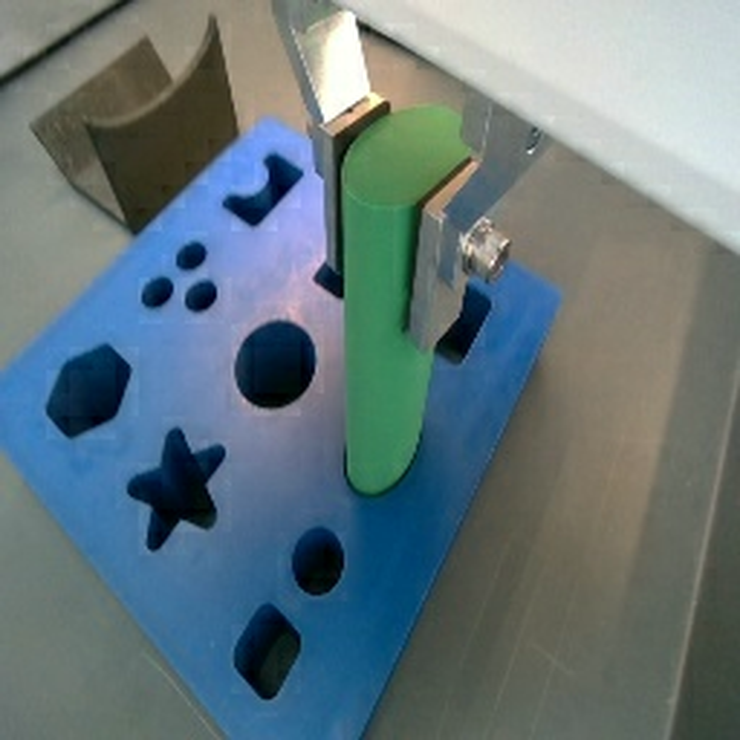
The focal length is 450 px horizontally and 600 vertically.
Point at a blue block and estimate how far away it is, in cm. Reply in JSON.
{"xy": [226, 591], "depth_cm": 19.1}
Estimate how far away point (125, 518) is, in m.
0.20
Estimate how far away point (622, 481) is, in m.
0.26
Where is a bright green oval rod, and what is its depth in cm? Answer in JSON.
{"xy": [403, 157], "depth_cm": 12.4}
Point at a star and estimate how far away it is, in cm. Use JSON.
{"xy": [174, 492], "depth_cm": 23.2}
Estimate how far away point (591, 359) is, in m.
0.30
